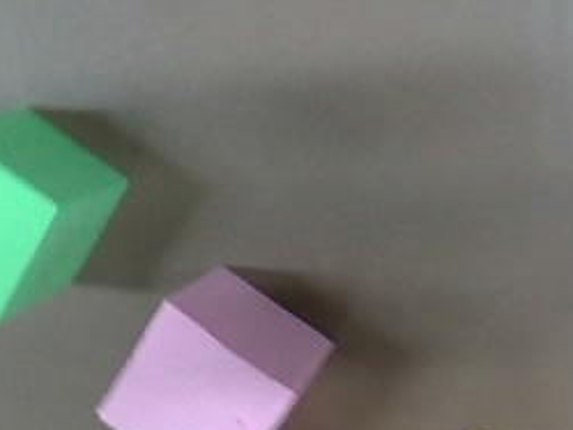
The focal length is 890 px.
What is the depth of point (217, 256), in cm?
39.9
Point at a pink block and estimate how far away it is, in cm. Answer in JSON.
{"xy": [224, 359], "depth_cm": 34.4}
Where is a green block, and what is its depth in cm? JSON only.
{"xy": [3, 208], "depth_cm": 34.6}
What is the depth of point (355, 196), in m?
0.380
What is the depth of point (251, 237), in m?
0.394
